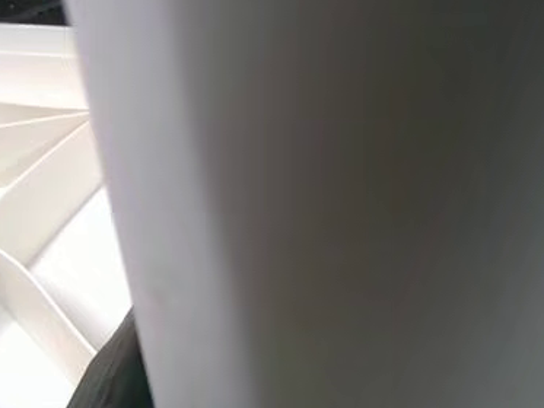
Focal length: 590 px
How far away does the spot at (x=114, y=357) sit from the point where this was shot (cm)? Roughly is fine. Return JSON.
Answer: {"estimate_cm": 7}
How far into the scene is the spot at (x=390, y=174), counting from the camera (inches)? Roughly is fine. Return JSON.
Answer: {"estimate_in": 2}
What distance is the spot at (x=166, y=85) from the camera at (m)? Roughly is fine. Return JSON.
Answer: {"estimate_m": 0.05}
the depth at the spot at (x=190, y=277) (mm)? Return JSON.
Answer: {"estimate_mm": 56}
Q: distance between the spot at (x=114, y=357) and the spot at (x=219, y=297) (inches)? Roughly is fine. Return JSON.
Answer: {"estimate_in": 1}
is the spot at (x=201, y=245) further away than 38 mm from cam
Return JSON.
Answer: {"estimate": true}
